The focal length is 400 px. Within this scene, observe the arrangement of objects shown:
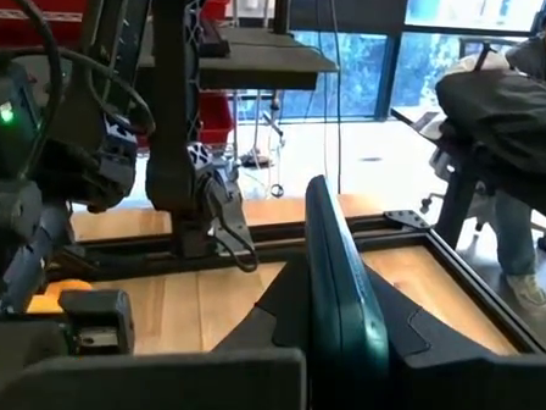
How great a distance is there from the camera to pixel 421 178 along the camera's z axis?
2880 millimetres

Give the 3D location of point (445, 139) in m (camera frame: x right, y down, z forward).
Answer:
(0.527, -0.199, 1.174)

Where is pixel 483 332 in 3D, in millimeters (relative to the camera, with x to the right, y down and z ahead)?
(265, 160, 477)

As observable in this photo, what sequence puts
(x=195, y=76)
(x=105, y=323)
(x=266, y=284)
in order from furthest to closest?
(x=266, y=284)
(x=195, y=76)
(x=105, y=323)

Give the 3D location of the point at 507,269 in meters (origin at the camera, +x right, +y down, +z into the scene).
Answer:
(1.097, 0.299, 1.770)

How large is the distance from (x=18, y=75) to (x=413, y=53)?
3715 millimetres

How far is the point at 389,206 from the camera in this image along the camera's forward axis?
71.6 cm

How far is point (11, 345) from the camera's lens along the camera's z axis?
0.642 ft

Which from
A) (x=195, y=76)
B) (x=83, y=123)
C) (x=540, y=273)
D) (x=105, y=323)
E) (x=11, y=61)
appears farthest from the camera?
(x=540, y=273)

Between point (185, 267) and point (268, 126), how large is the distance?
112.48 inches

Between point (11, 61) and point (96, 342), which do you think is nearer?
point (96, 342)

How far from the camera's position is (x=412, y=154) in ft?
10.81

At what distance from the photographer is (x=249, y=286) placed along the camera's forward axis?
1.788 ft

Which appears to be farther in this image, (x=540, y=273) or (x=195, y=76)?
(x=540, y=273)

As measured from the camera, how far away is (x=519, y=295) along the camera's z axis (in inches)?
66.83

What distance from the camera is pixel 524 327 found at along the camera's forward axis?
1.516 feet

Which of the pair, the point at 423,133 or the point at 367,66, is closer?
the point at 423,133

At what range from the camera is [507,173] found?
3.195ft

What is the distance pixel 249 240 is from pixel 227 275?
0.06 metres

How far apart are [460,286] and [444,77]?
39.01 inches

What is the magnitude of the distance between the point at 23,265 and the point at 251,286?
338 millimetres

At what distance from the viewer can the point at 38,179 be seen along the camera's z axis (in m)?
0.30

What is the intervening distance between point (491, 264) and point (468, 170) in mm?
1044
